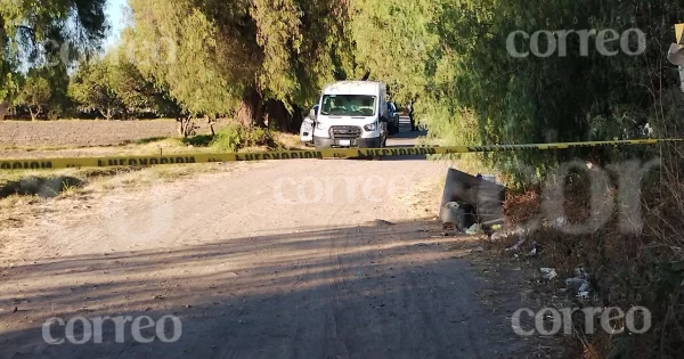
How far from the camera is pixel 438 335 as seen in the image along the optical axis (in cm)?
612

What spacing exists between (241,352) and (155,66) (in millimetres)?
22726

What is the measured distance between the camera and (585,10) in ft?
31.3

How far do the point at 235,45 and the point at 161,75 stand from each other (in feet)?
12.1

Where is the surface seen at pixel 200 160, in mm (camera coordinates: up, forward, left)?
(168, 6145, 1232)

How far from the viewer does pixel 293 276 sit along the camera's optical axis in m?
8.18

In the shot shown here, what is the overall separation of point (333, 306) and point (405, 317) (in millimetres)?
773

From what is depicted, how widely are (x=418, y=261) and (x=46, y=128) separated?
43.2 meters

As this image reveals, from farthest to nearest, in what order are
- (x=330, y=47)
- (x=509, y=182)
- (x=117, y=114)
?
(x=117, y=114)
(x=330, y=47)
(x=509, y=182)

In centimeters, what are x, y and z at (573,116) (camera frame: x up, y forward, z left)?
(89, 1007, -330)

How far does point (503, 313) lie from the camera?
6.73 metres

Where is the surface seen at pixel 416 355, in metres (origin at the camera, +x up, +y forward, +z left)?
(-1.40, 5.65, -0.60)

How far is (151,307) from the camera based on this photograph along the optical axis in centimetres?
696

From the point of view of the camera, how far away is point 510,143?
10516 millimetres

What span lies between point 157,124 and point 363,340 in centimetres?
4777

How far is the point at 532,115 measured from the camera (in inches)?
388

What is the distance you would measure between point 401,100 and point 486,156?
2.04 metres

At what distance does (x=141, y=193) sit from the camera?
50.8 ft

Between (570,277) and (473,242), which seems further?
(473,242)

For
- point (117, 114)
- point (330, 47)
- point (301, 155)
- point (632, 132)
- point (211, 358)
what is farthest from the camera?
point (117, 114)

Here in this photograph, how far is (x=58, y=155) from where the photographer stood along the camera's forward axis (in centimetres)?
2570

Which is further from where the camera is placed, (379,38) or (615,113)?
(379,38)
